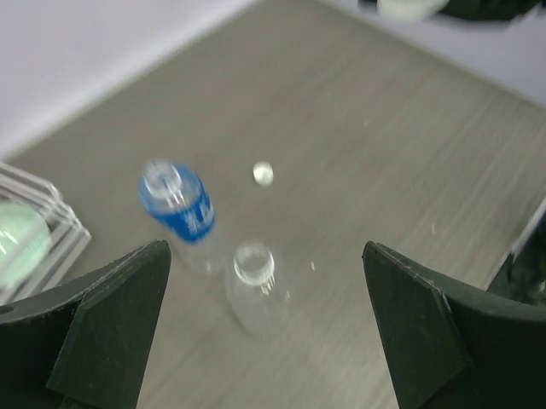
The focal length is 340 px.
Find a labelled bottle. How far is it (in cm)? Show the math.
Position in the image: (175, 198)
Edges: (168, 229), (209, 198)
Apparent span = sqrt((209 - 168)**2 + (229 - 198)**2) = 51 px
True span ~ 5.1 cm
Depth = focal length * true span / apparent span = 340 * 5.1 / 51 = 34.0 cm
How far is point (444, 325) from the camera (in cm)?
8.0
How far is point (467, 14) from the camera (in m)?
0.167
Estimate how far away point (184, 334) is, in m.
0.423
